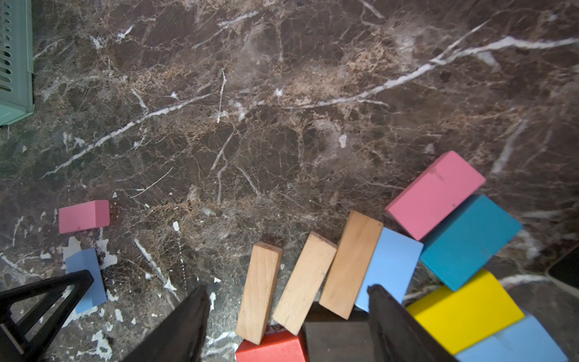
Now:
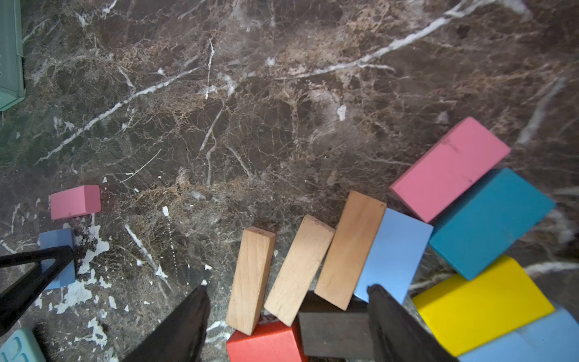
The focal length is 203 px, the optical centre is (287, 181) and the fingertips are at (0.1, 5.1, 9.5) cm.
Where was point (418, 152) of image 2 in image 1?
[409, 178]
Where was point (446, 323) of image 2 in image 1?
[435, 329]
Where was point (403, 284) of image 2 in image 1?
[399, 294]
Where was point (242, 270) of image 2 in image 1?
[251, 283]
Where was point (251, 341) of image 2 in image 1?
[259, 350]
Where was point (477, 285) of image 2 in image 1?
[461, 295]
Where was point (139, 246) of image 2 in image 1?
[148, 259]
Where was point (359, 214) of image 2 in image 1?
[359, 232]
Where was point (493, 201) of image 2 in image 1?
[473, 222]
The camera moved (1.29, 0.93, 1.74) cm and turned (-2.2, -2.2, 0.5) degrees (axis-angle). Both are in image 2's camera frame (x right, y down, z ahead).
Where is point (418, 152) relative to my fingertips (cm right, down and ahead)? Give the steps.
Match in image 1: (409, 178)
Lens distortion: small, but non-square pixels can throw off triangulation
Estimated depth ≈ 14.4 cm
Right of the camera ≈ 9.3 cm
Down from the camera ≈ -1.9 cm
From the fingertips = (right, down, depth) - fingertips = (9.3, -1.9, 14.4) - (0.1, 5.1, 9.5) = (9.2, -7.0, 4.9) cm
Between the fingers? no
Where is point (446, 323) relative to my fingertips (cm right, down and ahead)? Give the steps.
Match in image 1: (435, 329)
Lens distortion: small
Corrected for the turn = (435, 329) rotated by (2.2, 2.2, -0.5) degrees = (444, 320)
Disparity in y = 320 - 323 = -3 px, too small to triangulate
Estimated depth ≈ 12.4 cm
Right of the camera ≈ 9.7 cm
Down from the camera ≈ 8.1 cm
From the fingertips = (right, down, depth) - fingertips = (9.7, 8.1, 12.4) - (0.1, 5.1, 9.5) = (9.6, 3.0, 2.9) cm
Between the fingers? no
